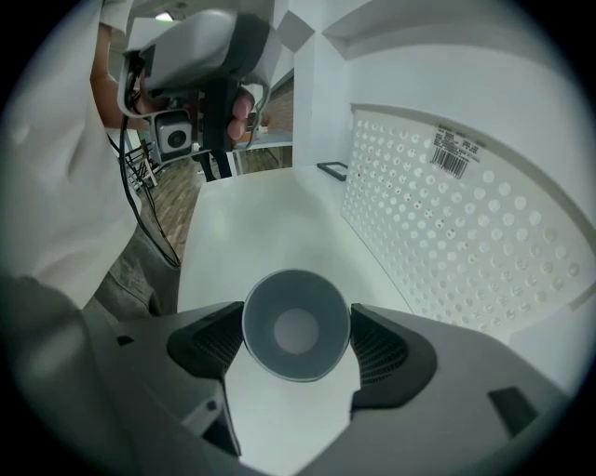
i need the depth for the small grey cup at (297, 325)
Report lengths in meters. About 0.09 meters
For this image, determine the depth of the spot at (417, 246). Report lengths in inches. About 6 inches
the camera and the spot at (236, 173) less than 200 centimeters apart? Yes
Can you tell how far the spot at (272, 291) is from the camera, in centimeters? About 9 centimeters
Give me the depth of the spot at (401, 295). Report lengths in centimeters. About 18 centimeters
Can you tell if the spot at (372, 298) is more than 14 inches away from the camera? No
